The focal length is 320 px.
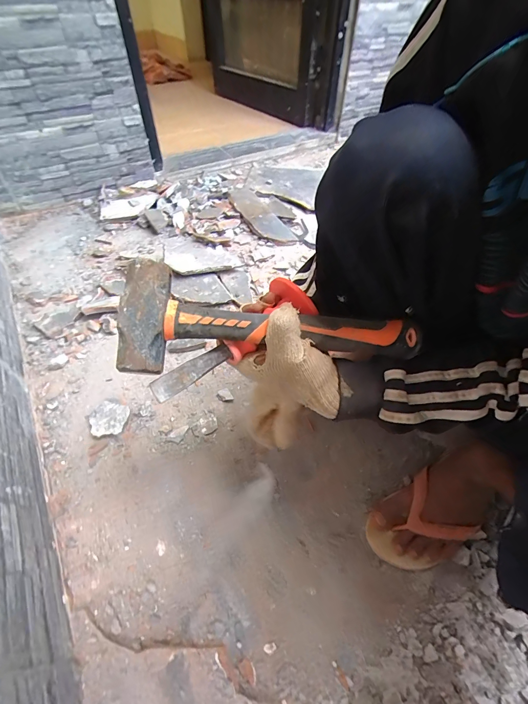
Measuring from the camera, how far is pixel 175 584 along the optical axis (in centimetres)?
40.0

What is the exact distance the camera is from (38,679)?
0.276 m

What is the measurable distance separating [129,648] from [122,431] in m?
0.271

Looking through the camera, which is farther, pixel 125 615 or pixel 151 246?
pixel 151 246

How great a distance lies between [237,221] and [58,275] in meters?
0.483

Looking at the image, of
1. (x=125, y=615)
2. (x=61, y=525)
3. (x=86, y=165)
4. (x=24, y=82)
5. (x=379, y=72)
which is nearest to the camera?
(x=125, y=615)

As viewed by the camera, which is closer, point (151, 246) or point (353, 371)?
point (353, 371)

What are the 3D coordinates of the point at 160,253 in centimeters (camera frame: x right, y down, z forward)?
(-27.0, -25.7, 83.3)

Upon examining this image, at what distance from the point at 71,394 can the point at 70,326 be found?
0.523 feet

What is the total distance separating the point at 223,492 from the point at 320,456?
0.527ft

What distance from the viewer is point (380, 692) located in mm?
341

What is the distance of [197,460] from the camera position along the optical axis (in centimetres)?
50.3

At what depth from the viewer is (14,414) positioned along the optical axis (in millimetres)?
454

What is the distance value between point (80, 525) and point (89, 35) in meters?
0.923

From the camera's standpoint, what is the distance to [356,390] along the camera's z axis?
0.310 m

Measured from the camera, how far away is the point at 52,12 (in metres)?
0.548

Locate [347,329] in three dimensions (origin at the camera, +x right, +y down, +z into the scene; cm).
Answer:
(7.9, -2.2, 30.3)

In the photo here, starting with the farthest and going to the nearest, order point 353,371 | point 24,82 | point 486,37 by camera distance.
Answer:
point 24,82
point 353,371
point 486,37

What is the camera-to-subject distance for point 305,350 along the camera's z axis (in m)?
0.288

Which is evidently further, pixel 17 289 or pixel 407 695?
pixel 17 289

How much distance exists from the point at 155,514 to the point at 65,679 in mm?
173

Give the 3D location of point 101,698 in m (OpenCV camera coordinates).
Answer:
(-0.167, 0.355, 0.328)

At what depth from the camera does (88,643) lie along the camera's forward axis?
0.353m
